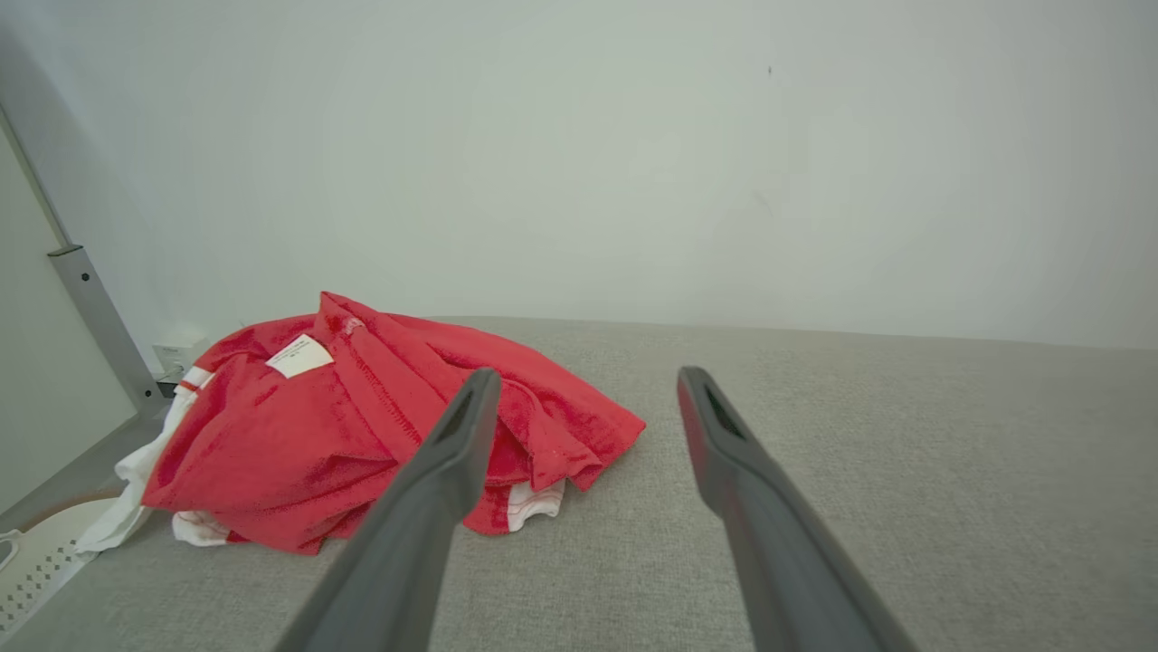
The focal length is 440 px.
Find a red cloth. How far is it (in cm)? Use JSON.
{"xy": [291, 446], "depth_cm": 20.4}
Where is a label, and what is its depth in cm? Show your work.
Position in the image: (303, 356)
Edges: (283, 374), (320, 345)
Size in the image = √((320 - 283)² + (374 - 345)²) = 47 px
Actual size ≈ 2.4 cm
Depth = focal length × actual size / size in the image = 440 × 2.4 / 47 = 22.5 cm
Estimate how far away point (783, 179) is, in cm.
61.3
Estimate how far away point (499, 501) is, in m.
0.232
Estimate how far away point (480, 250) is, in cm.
70.7
